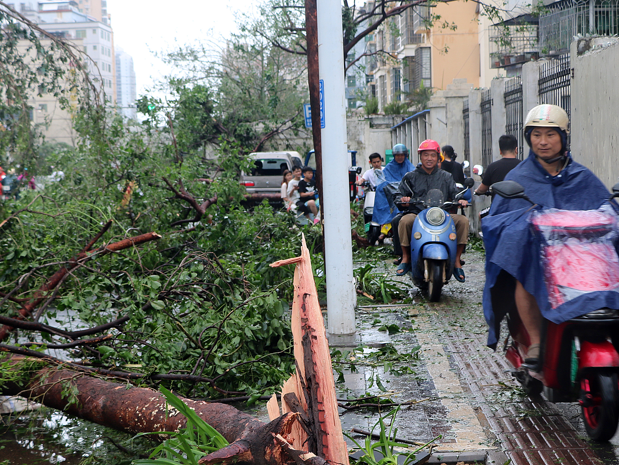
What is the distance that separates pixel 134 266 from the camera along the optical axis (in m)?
7.72

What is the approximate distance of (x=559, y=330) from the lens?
501 cm

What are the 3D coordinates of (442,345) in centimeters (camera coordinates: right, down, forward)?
(126, 107, 811)

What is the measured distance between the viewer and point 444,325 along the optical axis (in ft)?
29.8

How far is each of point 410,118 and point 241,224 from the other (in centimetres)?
1712

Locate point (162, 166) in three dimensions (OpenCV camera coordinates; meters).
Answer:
(-1.82, -0.82, 10.40)

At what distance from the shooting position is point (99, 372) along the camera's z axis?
594cm

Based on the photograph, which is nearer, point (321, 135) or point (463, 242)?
point (321, 135)

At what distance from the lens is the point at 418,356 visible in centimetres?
760

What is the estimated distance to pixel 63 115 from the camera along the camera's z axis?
162ft

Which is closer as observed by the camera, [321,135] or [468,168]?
[321,135]

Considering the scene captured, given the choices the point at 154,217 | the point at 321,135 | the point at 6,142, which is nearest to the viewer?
the point at 321,135

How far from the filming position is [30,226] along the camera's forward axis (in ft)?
28.2

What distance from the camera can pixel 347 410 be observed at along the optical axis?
6.01 m

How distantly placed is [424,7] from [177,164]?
17612 mm

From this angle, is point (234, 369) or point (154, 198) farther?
point (154, 198)

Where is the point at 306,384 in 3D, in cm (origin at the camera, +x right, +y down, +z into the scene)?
(-2, 83, 458)

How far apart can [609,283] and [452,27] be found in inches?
766

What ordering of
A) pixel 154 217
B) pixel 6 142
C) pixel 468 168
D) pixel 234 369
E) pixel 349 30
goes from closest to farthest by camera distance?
pixel 234 369 < pixel 154 217 < pixel 6 142 < pixel 468 168 < pixel 349 30

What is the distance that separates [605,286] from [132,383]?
3.21 m

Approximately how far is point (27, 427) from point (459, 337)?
422 centimetres

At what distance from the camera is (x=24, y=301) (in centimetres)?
698

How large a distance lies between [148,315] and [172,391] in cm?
106
